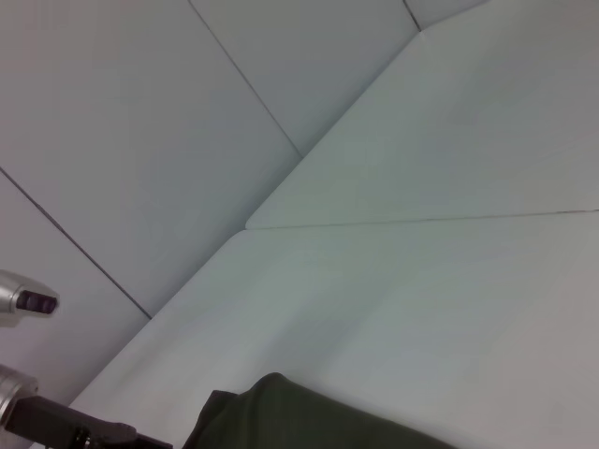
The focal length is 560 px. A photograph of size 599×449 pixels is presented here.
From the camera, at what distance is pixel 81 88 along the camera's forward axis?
0.815 meters

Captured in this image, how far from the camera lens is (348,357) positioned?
0.496 meters

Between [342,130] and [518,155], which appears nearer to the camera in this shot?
[518,155]

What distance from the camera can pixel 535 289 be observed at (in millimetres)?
423

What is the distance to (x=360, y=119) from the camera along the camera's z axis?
1003mm

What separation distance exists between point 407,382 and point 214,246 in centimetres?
57.4

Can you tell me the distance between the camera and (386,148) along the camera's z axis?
82.3 cm

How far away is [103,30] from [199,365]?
0.506 meters

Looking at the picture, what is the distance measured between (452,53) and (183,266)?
1.878 ft

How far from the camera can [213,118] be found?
93.7cm

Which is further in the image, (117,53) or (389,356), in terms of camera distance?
(117,53)

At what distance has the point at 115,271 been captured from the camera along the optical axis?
0.856 metres

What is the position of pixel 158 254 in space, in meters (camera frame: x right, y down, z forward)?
(-0.230, 0.042, 0.895)

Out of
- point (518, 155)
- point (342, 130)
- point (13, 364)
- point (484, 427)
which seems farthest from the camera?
point (342, 130)

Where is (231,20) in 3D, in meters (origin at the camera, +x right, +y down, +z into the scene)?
(-0.121, -0.345, 0.946)

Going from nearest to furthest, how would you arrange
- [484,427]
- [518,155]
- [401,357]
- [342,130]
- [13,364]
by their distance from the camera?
[484,427] → [401,357] → [518,155] → [13,364] → [342,130]

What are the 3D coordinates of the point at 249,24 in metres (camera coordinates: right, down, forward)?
(-0.094, -0.345, 0.967)

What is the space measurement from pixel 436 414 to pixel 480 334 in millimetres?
71

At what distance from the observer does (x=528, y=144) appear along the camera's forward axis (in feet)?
1.924

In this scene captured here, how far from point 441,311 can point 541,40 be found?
0.486 m

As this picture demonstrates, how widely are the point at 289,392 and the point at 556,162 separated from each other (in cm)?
32.2

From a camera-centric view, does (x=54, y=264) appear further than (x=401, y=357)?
Yes

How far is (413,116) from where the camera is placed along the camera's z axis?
2.808ft
